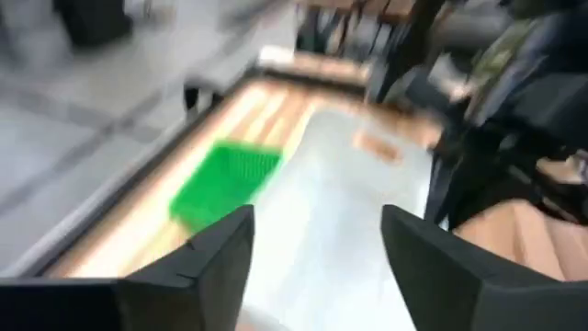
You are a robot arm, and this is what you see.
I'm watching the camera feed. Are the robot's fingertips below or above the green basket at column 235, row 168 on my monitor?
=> below
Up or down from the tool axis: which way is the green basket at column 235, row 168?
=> down
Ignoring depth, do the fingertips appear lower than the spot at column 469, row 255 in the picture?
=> no
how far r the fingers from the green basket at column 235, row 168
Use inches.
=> 15.3 inches
